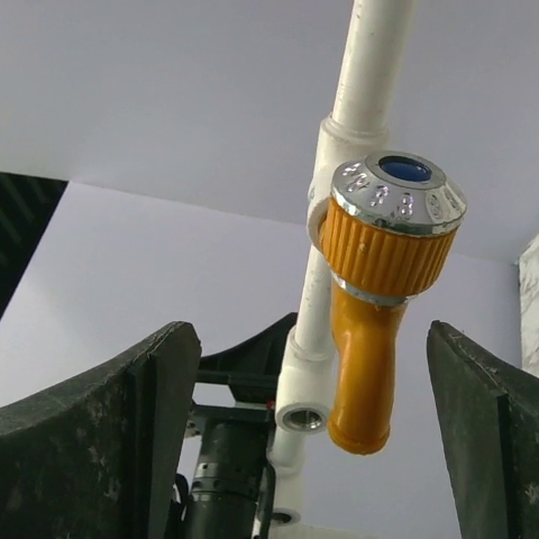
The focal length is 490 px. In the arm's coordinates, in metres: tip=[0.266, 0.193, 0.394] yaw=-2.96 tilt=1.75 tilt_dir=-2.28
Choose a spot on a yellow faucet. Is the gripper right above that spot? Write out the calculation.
Yellow faucet: pixel (368, 337)
Spot straight below the gripper: (361, 345)
Error right in the image ~ 0.004 m
Error up in the image ~ -0.003 m
Image right, in the arm's axes = (cos(yaw), sin(yaw)) = (cos(-2.96), sin(-2.96)) = (-0.984, -0.181)
Image up, in the arm's axes = (-sin(yaw), cos(yaw)) = (0.181, -0.984)
Move = error right * image right + error up * image up = 0.004 * (-0.984, -0.181) + (-0.003) * (0.181, -0.984) = (-0.004, 0.002) m
New position = tip + move = (0.266, 0.193) + (-0.004, 0.002) = (0.262, 0.195) m
Length of the move = sqrt((-0.004)**2 + 0.002**2) = 0.004 m
Lined up (within 0.02 m)? 0.004 < 0.02, so yes
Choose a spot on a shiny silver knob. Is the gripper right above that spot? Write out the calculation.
Shiny silver knob: pixel (398, 193)
Spot straight below the gripper: (361, 345)
Error right in the image ~ 0.044 m
Error up in the image ~ -0.019 m, after correcting for the viewing angle (in raw pixels, the point is above the landing spot)
Image right, in the arm's axes = (cos(yaw), sin(yaw)) = (cos(-2.96), sin(-2.96)) = (-0.984, -0.181)
Image up, in the arm's axes = (-sin(yaw), cos(yaw)) = (0.181, -0.984)
Move = error right * image right + error up * image up = 0.044 * (-0.984, -0.181) + (-0.019) * (0.181, -0.984) = (-0.047, 0.011) m
New position = tip + move = (0.266, 0.193) + (-0.047, 0.011) = (0.219, 0.204) m
Length of the move = sqrt((-0.047)**2 + 0.011**2) = 0.048 m
Lined up (within 0.02 m)? 0.048 >= 0.02, so no
